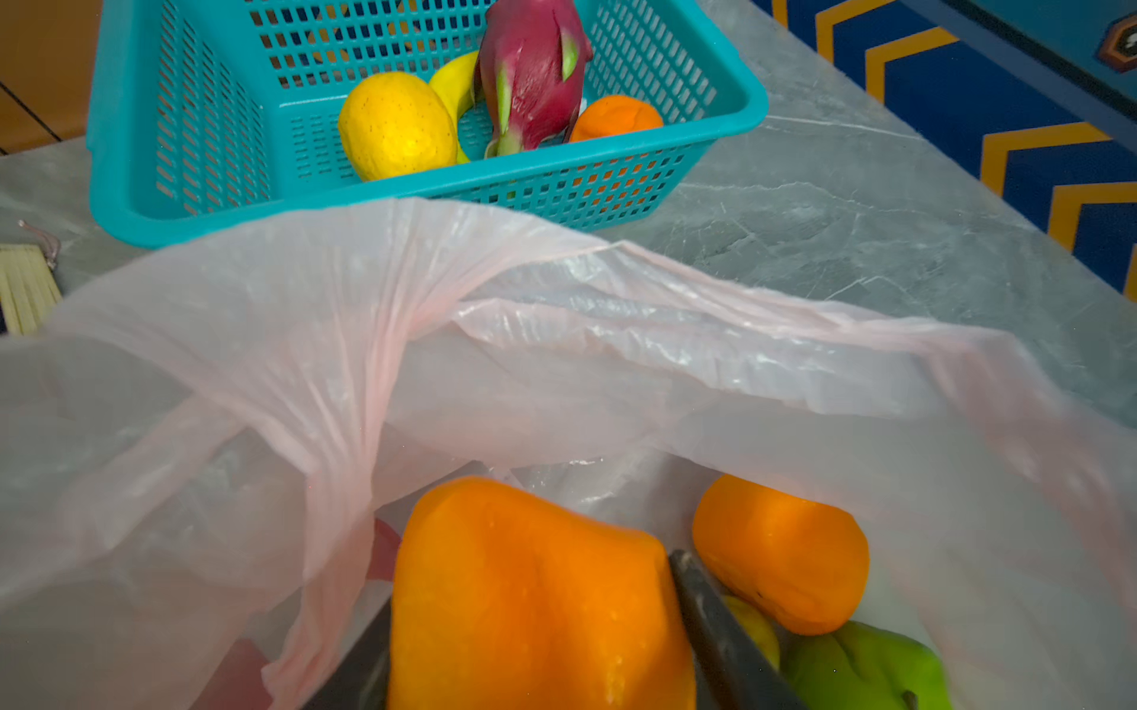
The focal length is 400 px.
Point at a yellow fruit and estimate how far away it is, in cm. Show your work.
Pixel: (397, 126)
Edges: (340, 134), (448, 113)
Size in pixels = √((448 − 340)² + (134 − 113)²) = 110 px
Physical size ≈ 7.1 cm
Distance from the camera = focal length × physical size ÷ size in pixels = 400 × 7.1 ÷ 110 = 25.8 cm
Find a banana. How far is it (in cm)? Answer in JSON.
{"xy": [452, 82], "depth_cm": 32.9}
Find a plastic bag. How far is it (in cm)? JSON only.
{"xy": [266, 380], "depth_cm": 7.6}
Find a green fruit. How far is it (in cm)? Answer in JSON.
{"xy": [862, 667], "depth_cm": 16.9}
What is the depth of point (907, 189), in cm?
39.2
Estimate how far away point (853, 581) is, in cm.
17.4
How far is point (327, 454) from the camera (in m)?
0.081
